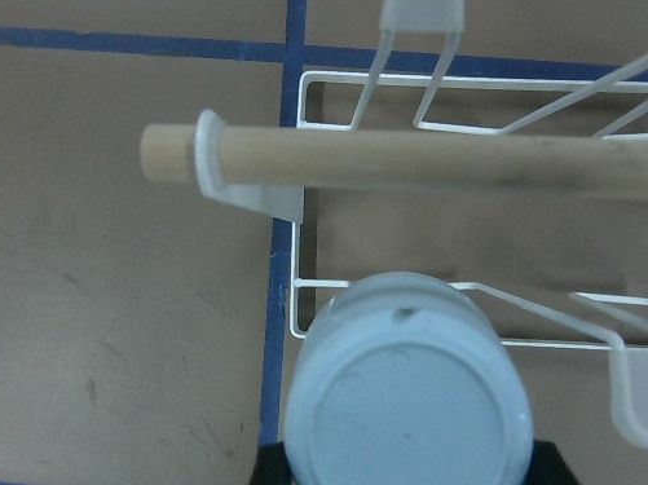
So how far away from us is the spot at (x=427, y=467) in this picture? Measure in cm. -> approximately 14.0 cm
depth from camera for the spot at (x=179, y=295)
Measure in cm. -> approximately 31.5 cm
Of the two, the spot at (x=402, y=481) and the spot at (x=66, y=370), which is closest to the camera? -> the spot at (x=402, y=481)
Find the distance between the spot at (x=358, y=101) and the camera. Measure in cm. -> approximately 30.5 cm
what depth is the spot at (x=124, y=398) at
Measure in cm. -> approximately 31.7 cm
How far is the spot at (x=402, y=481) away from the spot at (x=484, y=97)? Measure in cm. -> approximately 21.4 cm
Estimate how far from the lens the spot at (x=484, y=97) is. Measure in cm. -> approximately 29.9 cm
